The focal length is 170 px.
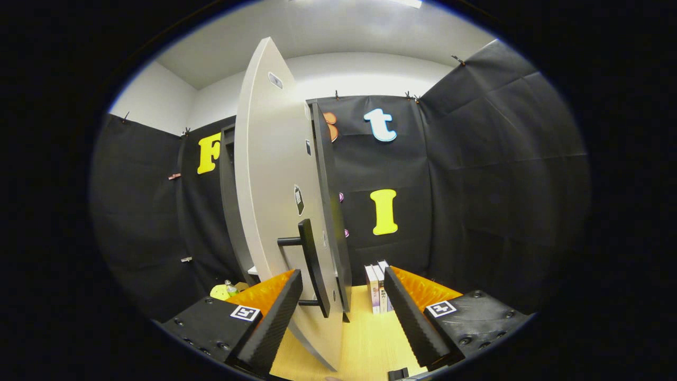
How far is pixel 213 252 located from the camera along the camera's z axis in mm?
901

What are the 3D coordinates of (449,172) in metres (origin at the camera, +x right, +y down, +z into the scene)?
(0.632, -0.171, 0.879)

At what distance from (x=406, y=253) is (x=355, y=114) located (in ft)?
3.64

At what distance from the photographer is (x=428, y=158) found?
1042mm

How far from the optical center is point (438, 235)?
39.53 inches

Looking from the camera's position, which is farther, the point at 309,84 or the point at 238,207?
the point at 309,84

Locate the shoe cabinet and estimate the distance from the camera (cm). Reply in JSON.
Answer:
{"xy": [228, 201], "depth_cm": 51.8}

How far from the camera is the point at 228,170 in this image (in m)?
0.53

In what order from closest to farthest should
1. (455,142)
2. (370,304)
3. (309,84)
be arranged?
(370,304) → (455,142) → (309,84)

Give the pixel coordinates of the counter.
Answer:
(365,338)

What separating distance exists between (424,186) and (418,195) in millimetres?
81

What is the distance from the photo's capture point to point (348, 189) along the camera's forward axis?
102.3cm

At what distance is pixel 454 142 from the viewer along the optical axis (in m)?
0.80

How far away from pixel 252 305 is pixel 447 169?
110.1 centimetres

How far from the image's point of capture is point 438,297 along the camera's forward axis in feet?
0.26

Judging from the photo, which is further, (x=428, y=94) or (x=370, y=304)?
(x=428, y=94)

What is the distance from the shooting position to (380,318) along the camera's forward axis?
0.54m

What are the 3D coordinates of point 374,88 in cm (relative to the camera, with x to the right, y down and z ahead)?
(23.2, -92.9, 103.7)

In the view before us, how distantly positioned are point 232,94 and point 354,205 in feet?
4.61
